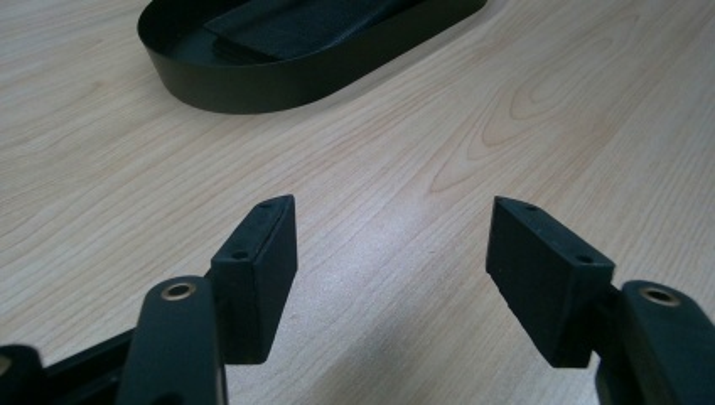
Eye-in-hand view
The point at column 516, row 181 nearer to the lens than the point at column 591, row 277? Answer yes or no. No.
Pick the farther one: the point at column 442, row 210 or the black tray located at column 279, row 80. It's the black tray located at column 279, row 80.
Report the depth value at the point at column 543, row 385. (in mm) That's 119 mm.
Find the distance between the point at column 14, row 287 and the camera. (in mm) That's 148 mm.
